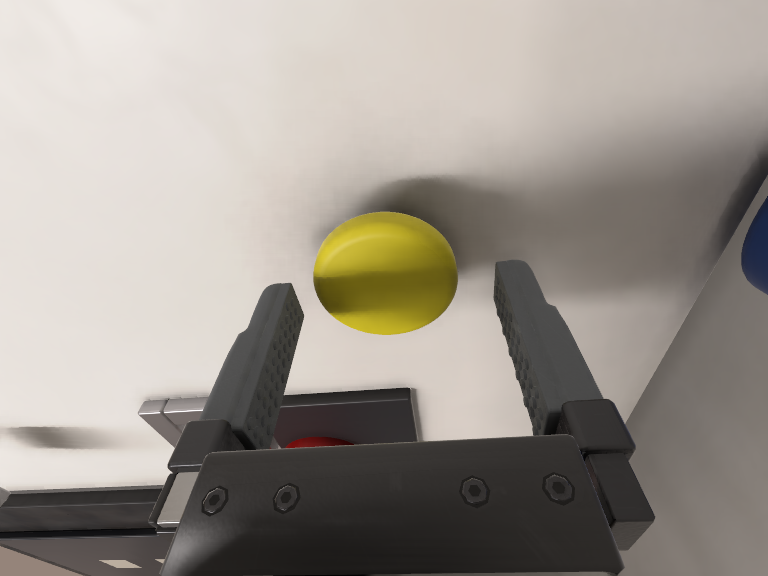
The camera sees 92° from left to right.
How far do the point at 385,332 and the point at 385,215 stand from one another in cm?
4.9

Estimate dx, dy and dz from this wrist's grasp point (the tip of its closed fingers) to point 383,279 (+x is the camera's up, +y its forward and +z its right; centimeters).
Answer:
(0.4, -0.3, -0.4)

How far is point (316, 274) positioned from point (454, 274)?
48 mm

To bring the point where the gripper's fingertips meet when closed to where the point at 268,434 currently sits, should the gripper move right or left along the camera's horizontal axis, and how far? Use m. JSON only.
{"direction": "left", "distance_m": 0.034}

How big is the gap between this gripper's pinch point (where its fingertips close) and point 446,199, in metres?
0.043

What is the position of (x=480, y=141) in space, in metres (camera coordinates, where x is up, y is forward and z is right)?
(0.051, 0.128, 0.034)

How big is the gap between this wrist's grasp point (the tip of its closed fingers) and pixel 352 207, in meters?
0.040

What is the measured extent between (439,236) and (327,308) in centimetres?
4.9

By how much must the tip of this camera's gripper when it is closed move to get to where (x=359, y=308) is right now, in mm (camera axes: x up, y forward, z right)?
(-7, 7, -12)

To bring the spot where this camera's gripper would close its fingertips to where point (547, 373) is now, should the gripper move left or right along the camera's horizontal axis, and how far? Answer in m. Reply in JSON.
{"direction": "right", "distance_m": 0.035}

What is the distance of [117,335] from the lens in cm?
20.0

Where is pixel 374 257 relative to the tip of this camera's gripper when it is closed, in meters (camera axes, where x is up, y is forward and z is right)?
(0.011, -0.009, -0.006)

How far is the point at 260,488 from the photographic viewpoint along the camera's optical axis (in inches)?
2.55

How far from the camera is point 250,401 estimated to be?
0.093 m

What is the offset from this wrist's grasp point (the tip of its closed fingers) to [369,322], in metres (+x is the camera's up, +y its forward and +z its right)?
(-0.013, 0.012, -0.009)

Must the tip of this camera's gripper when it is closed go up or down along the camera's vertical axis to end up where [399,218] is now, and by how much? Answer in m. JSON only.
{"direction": "up", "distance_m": 0.023}

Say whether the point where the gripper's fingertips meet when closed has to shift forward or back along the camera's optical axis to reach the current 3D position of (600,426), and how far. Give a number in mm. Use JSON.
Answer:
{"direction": "back", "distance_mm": 57}

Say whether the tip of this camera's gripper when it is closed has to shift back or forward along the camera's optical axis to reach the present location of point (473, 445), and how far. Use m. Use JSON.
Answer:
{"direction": "back", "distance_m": 0.065}

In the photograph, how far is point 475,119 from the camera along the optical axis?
0.124m

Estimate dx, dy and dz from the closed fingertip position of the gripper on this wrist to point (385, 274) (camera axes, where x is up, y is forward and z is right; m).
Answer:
(0.005, -0.004, -0.003)
